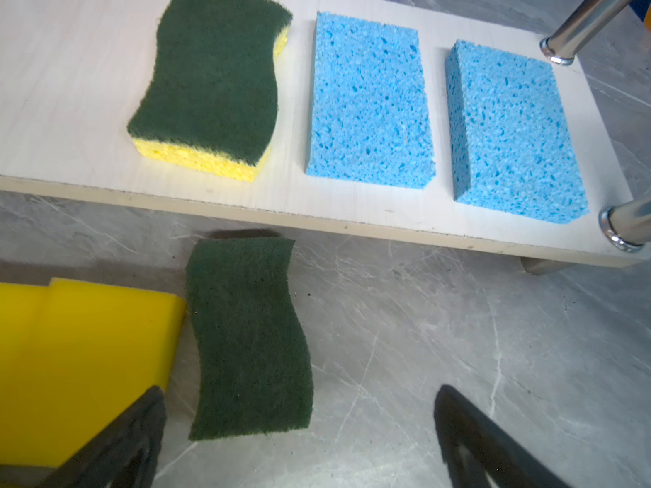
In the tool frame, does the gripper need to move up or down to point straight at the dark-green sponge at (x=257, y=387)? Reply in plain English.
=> In gripper coordinates, pointing straight at the dark-green sponge at (x=257, y=387) requires the gripper to move down.
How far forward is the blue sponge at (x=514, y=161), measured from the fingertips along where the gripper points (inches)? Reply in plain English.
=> Along where the gripper points, the separation between its tips and the blue sponge at (x=514, y=161) is 4 in.
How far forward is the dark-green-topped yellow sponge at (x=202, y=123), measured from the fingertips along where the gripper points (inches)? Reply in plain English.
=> Along where the gripper points, the separation between its tips and the dark-green-topped yellow sponge at (x=202, y=123) is 4 in.
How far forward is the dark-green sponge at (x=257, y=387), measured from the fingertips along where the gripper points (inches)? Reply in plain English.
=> Along where the gripper points, the separation between its tips and the dark-green sponge at (x=257, y=387) is 2 in.
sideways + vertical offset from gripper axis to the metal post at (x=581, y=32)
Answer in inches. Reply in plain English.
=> In the gripper's frame, pointing the fingers straight at the metal post at (x=581, y=32) calls for a shift of 9 in to the right and 5 in up.
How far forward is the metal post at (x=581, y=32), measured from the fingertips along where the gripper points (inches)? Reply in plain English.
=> Along where the gripper points, the separation between its tips and the metal post at (x=581, y=32) is 8 in.
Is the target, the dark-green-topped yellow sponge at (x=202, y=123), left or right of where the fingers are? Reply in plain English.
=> With the gripper as reference, the dark-green-topped yellow sponge at (x=202, y=123) sits to the left.
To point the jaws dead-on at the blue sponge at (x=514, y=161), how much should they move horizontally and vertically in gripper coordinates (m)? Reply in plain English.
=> Aligning the claw with the blue sponge at (x=514, y=161) in the gripper's frame takes 0.13 m to the right and 0.05 m up.
